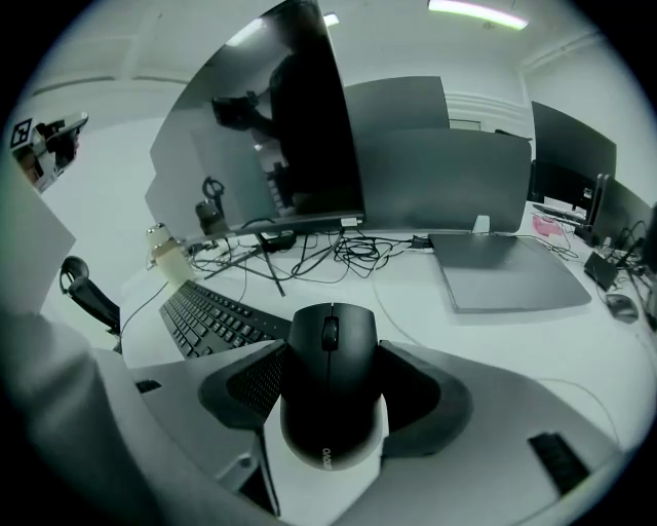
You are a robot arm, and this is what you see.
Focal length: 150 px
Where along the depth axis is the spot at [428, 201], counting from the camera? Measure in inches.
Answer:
35.8 inches
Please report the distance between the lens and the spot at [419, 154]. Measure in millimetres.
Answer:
764 millimetres
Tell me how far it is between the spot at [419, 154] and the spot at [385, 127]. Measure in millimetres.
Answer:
262 millimetres
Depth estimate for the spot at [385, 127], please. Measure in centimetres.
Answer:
73.2 centimetres
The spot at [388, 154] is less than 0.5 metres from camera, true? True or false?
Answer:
false
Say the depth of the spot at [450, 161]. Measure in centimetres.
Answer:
72.2 centimetres
